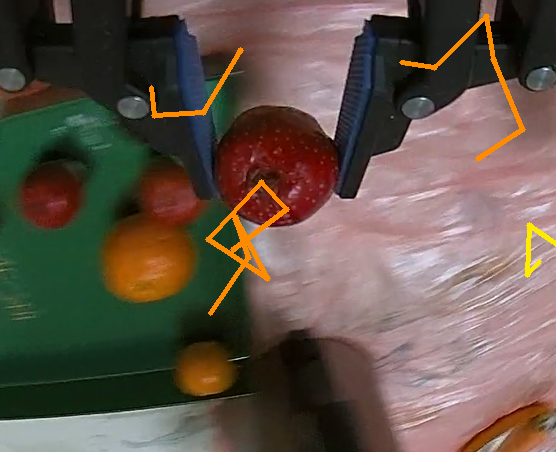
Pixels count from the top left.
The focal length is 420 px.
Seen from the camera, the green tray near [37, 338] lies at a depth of two hundred forty-four millimetres.
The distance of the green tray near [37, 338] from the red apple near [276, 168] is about two hundred thirty-four millimetres.
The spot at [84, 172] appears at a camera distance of one hundred eighty-five millimetres.
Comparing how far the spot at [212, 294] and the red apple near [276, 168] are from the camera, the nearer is the red apple near [276, 168].
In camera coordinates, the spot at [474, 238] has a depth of two hundred fifty-nine millimetres.
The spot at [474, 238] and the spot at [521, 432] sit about four hundred fifteen millimetres from each other.
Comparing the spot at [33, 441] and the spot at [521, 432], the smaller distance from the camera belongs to the spot at [33, 441].
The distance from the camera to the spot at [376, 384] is three hundred sixteen millimetres.
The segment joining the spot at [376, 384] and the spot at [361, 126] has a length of two hundred seventy-seven millimetres.
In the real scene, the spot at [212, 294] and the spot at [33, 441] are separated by two hundred forty-nine millimetres, point to point.
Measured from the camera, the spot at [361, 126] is ninety-two millimetres away.
